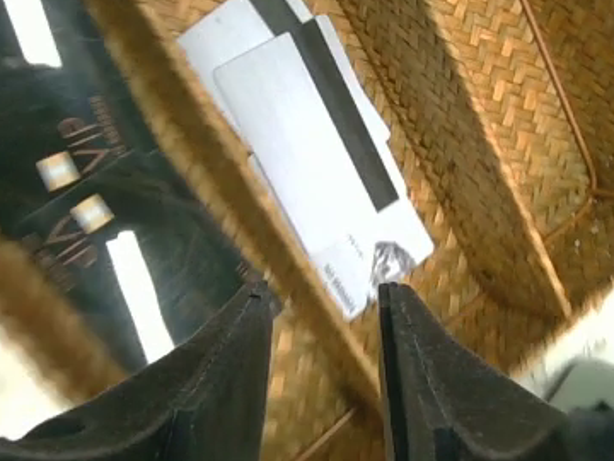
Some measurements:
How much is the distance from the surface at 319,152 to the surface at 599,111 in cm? About 14.1 centimetres
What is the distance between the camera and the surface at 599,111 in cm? About 31.1 centimetres
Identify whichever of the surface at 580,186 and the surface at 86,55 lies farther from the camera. The surface at 580,186
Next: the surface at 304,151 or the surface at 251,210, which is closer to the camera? The surface at 251,210
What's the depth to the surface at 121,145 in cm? About 24.8 centimetres
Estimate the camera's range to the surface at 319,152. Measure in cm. About 27.9 centimetres
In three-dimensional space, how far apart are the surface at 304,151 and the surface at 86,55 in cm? About 9.0 centimetres
